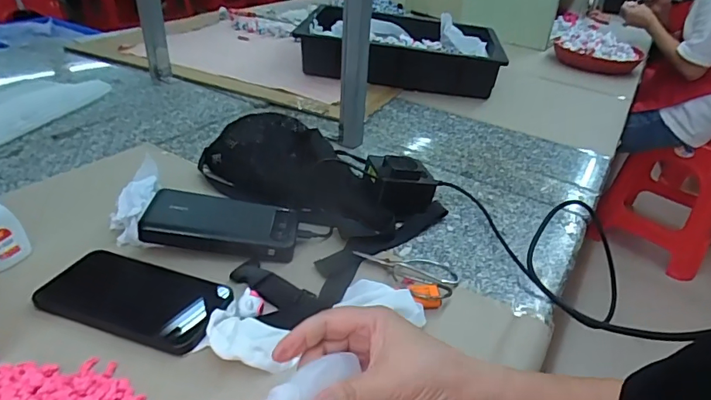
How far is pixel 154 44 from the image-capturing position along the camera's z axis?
95.5 cm

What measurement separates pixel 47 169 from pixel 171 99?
290 mm

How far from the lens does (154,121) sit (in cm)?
80.4

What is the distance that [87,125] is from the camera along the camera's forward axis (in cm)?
77.5

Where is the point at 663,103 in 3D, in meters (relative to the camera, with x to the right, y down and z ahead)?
(1.026, -0.321, 1.467)

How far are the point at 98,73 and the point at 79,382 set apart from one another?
30.43 inches

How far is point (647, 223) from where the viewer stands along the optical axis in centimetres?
179.5

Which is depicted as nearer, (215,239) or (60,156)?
(215,239)

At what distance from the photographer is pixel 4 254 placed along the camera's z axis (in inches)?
18.58

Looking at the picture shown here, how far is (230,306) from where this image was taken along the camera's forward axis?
437 millimetres

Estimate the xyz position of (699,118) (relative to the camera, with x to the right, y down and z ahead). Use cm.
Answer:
(117.7, -27.8, 149.9)

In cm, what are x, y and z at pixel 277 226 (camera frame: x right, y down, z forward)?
(-8.5, 3.0, 51.6)

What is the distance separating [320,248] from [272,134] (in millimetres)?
207

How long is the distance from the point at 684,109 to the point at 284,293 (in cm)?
161.7

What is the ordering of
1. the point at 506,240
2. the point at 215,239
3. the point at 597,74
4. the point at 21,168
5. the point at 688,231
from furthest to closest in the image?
the point at 688,231
the point at 597,74
the point at 21,168
the point at 506,240
the point at 215,239

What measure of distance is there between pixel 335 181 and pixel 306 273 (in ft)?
0.408

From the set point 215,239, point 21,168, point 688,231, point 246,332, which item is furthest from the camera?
point 688,231

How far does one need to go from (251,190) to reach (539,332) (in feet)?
1.243

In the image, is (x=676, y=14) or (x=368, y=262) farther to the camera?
(x=676, y=14)

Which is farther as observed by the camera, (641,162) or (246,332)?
(641,162)

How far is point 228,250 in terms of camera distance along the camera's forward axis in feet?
1.626

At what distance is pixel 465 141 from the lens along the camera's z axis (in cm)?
81.5

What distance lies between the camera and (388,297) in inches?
16.74
